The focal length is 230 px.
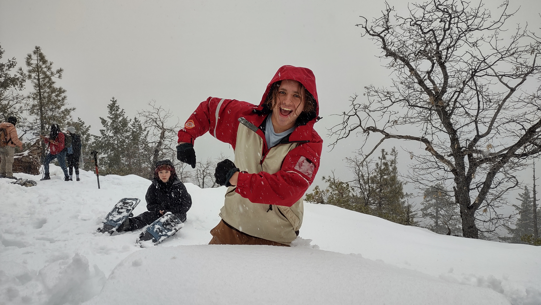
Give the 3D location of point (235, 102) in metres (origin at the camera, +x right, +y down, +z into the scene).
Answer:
(-0.32, -0.45, 2.14)

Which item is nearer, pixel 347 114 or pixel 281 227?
pixel 281 227

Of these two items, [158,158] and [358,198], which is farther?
[158,158]

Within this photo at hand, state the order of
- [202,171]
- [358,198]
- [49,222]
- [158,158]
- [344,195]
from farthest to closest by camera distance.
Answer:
[202,171], [158,158], [358,198], [344,195], [49,222]

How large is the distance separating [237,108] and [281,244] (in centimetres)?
123

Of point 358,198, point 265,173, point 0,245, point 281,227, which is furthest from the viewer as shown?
point 358,198

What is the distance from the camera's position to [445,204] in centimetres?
810

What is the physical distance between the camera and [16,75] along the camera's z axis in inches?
561

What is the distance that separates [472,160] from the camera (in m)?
6.77

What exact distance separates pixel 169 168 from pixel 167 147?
14894 mm

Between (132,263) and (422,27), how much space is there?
30.8 feet

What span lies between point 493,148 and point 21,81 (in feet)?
75.4

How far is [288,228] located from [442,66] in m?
7.97

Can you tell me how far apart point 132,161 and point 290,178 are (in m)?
23.6

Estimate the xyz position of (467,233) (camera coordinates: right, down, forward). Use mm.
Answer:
(5828, 2395, 6914)

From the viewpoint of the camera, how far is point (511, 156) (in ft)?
19.3

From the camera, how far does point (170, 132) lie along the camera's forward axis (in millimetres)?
18094

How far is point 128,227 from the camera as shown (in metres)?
3.93

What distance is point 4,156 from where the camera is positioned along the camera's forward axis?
22.9ft

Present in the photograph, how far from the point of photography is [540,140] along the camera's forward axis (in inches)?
224

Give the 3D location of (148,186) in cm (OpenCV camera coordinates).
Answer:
(-446, 125, 853)

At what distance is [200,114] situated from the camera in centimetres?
212

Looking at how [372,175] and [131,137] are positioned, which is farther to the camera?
[131,137]
